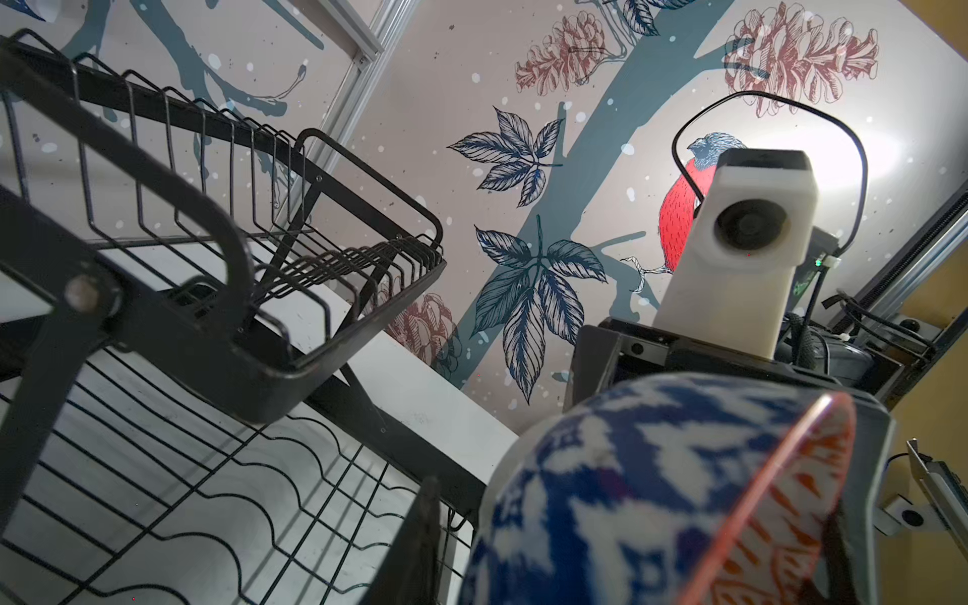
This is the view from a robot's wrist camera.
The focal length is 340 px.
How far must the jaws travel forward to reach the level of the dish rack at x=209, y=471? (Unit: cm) Close to 12.4 cm.
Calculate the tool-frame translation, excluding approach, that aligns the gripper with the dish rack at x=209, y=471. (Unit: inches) Move the gripper 8.7 in left and 6.2 in down.
